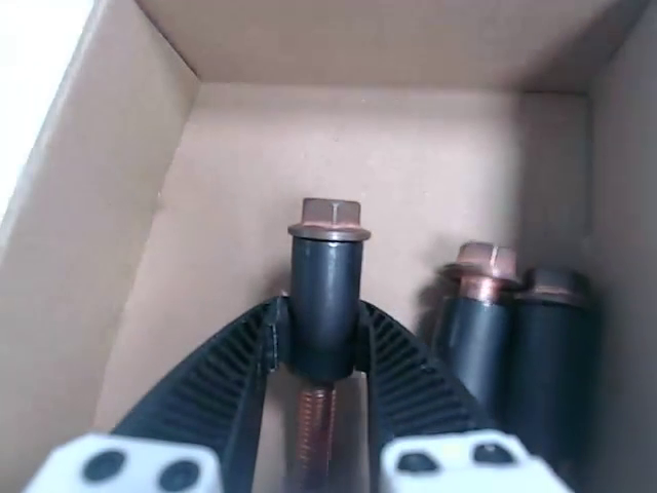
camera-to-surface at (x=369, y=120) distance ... 0.18 m
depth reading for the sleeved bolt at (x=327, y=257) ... 0.12 m
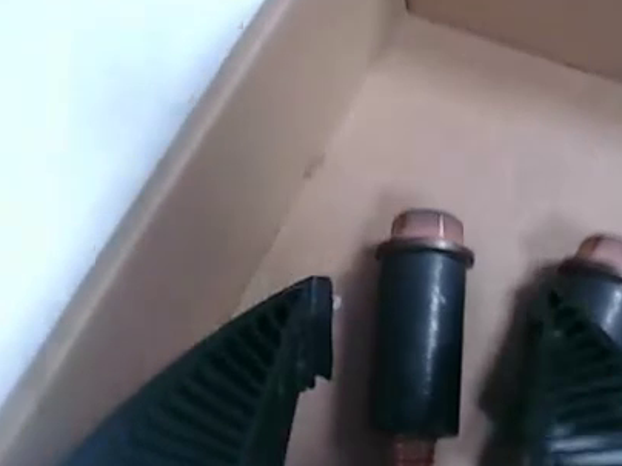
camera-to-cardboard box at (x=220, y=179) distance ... 0.14 m
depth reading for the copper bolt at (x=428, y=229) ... 0.14 m
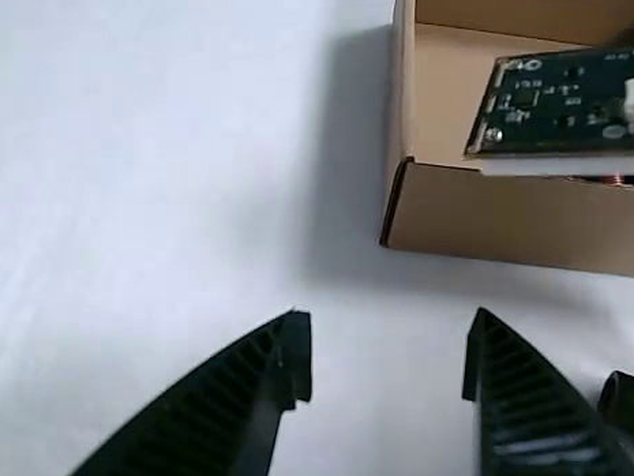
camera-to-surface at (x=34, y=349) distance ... 0.21 m
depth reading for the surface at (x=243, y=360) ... 0.11 m
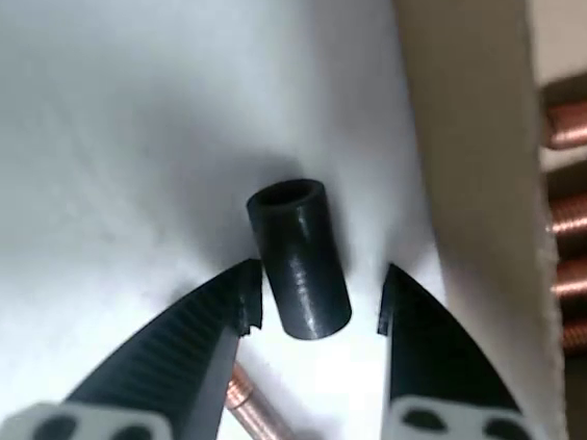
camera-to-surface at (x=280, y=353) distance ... 0.14 m
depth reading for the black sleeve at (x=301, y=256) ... 0.12 m
